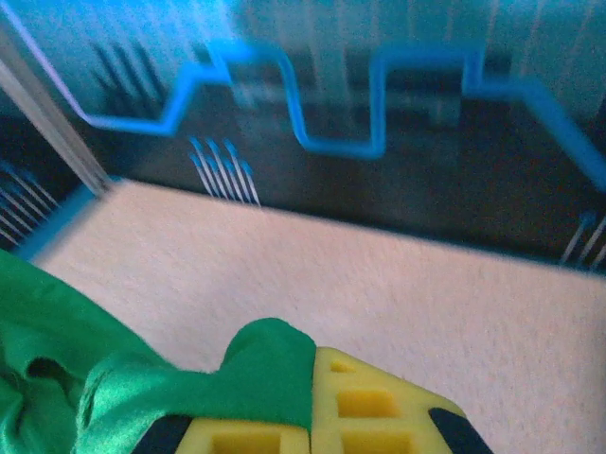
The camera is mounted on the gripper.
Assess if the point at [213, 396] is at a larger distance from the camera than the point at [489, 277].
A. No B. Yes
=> A. No
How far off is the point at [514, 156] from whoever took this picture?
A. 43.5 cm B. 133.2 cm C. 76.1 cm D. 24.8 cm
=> A. 43.5 cm
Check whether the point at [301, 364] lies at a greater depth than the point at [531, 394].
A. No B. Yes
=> A. No
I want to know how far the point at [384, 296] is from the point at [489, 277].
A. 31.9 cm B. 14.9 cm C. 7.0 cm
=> B. 14.9 cm
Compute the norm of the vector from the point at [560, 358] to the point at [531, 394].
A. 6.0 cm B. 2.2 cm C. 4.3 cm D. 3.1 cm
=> A. 6.0 cm
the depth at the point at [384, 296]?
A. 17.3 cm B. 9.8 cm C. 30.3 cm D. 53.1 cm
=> D. 53.1 cm
